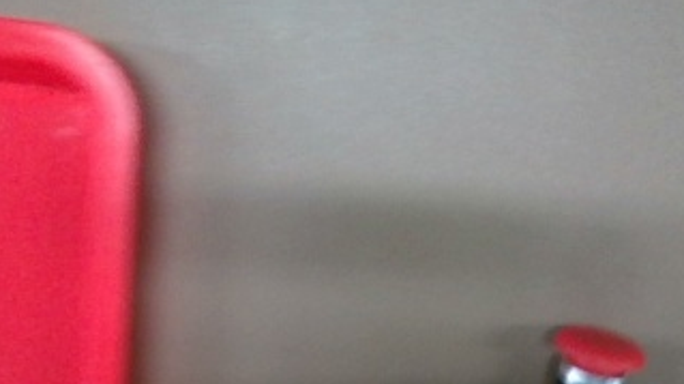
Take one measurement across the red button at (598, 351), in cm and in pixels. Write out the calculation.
True span ≈ 3.7 cm
Edges: (553, 336), (641, 365)
Span in pixels = √((641 - 553)² + (365 - 336)²) = 93 px
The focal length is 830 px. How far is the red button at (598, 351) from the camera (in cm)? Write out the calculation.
Distance = focal length · true span / span in pixels = 830 · 3.7 / 93 = 33.0 cm
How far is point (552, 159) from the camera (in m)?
0.353
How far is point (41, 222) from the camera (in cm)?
34.7
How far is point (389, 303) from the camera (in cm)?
36.1
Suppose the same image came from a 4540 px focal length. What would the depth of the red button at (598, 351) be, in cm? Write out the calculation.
Distance = focal length · true span / span in pixels = 4540 · 3.7 / 93 = 180.6 cm
